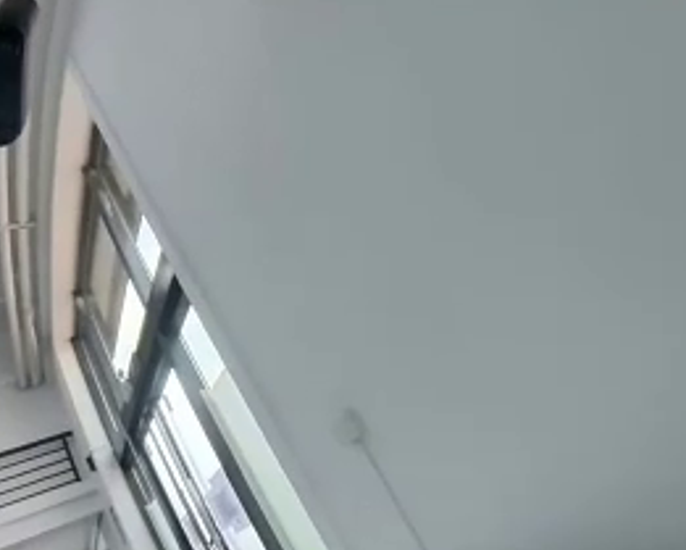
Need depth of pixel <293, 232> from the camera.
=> 118.0 centimeters
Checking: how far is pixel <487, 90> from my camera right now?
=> 79.3 centimeters
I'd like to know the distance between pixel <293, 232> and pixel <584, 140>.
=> 76.1 centimeters
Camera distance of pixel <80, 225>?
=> 377.1 centimeters
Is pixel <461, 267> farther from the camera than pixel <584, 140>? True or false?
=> true
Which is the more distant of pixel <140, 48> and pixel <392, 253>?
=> pixel <140, 48>
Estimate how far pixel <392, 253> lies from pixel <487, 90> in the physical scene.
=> 39.7 centimeters
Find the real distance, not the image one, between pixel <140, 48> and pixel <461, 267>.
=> 191.1 centimeters
